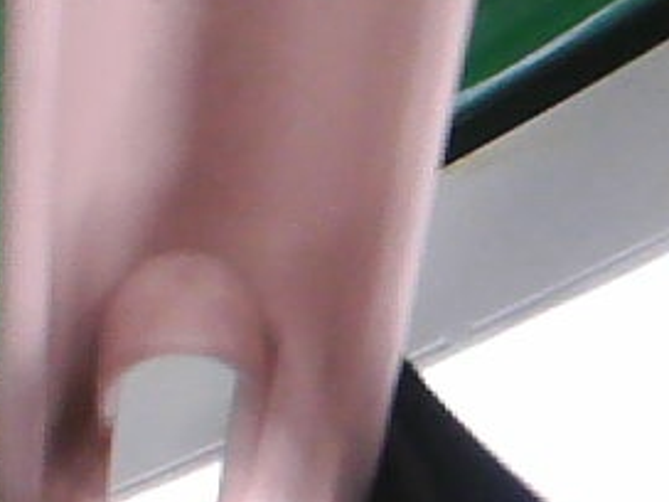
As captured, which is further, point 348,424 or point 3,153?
point 3,153

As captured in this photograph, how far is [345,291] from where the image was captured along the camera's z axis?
0.342 ft

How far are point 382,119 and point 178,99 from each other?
18 mm

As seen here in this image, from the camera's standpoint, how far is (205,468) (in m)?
0.185

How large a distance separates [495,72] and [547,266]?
0.033 m

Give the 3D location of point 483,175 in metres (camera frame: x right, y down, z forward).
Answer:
(0.021, -0.011, 0.177)

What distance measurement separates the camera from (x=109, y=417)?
0.108 metres

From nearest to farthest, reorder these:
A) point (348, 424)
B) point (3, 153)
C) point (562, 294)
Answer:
point (348, 424)
point (562, 294)
point (3, 153)

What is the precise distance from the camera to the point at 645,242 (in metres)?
0.156

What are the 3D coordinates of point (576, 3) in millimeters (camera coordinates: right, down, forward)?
(33, -34, 173)

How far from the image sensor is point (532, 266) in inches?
6.45

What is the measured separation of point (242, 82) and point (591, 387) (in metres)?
0.081

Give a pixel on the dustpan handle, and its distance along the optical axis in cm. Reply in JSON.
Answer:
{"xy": [249, 20], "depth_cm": 10.7}

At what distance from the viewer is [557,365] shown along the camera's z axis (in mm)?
166

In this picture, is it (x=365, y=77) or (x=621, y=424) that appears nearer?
(x=365, y=77)

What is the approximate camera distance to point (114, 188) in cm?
10.7

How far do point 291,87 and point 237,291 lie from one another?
1.9cm

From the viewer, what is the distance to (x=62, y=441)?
106mm
